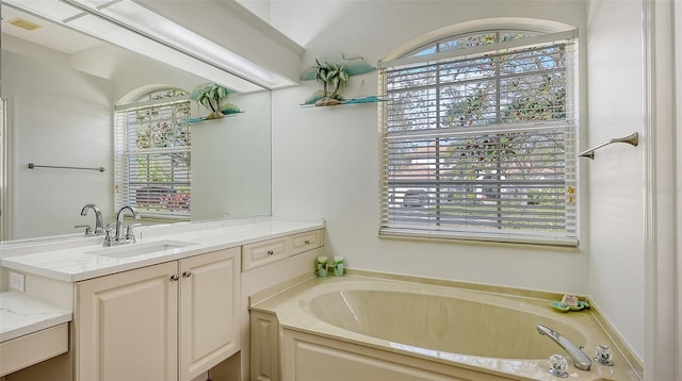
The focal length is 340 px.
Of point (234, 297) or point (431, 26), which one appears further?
point (431, 26)

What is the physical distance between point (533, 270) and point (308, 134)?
188 centimetres

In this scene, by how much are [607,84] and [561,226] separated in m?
0.87

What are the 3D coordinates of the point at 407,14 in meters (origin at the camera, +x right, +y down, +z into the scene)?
(0.48, -1.27, 2.41)

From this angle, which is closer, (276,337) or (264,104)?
(276,337)

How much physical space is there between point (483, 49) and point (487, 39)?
0.12m

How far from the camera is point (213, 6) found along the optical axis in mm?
1979

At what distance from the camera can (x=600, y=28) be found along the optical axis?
1.68 metres

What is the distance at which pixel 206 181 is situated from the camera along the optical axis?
8.07 ft

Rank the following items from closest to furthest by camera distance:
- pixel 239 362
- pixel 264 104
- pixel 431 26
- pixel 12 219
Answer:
1. pixel 12 219
2. pixel 239 362
3. pixel 431 26
4. pixel 264 104

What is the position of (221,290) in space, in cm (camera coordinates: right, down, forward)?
(-63, 52, 176)

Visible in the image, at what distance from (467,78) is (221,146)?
1869 mm

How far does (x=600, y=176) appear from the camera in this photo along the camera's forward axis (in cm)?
170

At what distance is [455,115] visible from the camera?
2318 mm

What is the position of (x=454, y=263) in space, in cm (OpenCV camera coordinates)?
(77, 50, 228)

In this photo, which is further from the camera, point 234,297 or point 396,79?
point 396,79

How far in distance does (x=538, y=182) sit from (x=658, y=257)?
3.97ft

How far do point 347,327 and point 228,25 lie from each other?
2.06 m

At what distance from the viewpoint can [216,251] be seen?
5.73 feet

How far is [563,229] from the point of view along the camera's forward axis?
205 cm

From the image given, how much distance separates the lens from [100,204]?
1.82 m

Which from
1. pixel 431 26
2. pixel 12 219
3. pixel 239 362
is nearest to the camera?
pixel 12 219

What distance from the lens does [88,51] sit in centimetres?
175
